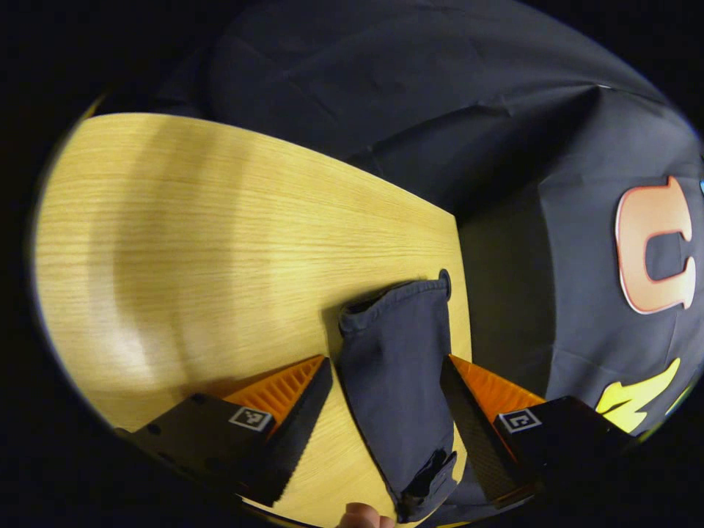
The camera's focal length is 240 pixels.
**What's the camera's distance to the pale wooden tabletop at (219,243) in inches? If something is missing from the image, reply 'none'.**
4.3

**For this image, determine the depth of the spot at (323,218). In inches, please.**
6.8

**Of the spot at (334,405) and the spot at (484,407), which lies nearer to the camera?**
spot at (484,407)

